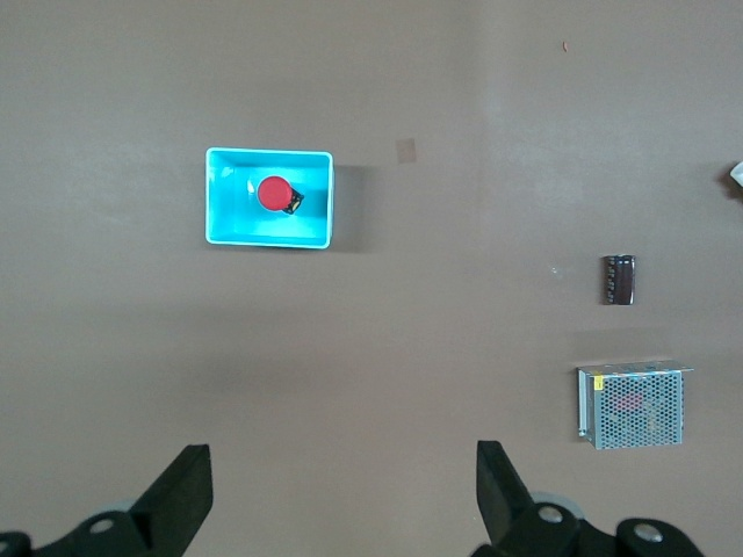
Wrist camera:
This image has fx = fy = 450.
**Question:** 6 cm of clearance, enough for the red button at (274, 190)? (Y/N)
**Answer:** Y

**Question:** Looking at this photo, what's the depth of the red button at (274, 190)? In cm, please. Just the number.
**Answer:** 50.3

